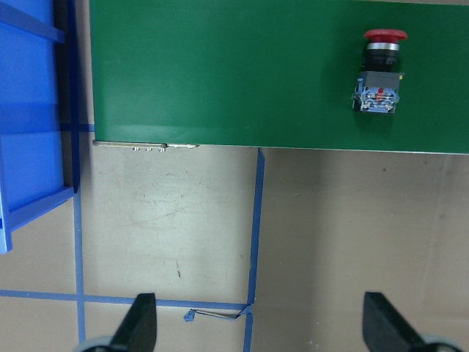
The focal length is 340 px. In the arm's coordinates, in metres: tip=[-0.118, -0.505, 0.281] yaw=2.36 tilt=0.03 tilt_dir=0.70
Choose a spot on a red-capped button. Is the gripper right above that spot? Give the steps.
Red-capped button: pixel (378, 36)
Going straight down, the gripper lands at: (248, 189)
Offset right in the picture ~ 0.128 m
Offset up in the picture ~ 0.166 m
Picture right, in the arm's axes = (cos(yaw), sin(yaw)) = (cos(2.36), sin(2.36)) = (-0.710, 0.704)
Picture up, in the arm's axes = (-sin(yaw), cos(yaw)) = (-0.704, -0.710)
Move = offset right * picture right + offset up * picture up = 0.128 * (-0.710, 0.704) + 0.166 * (-0.704, -0.710) = (-0.208, -0.028) m
New position = tip + move = (-0.118, -0.505) + (-0.208, -0.028) = (-0.326, -0.533) m
Length of the move = sqrt((-0.208)**2 + (-0.028)**2) = 0.210 m
Lined up (within 0.02 m)? 0.210 >= 0.02, so no
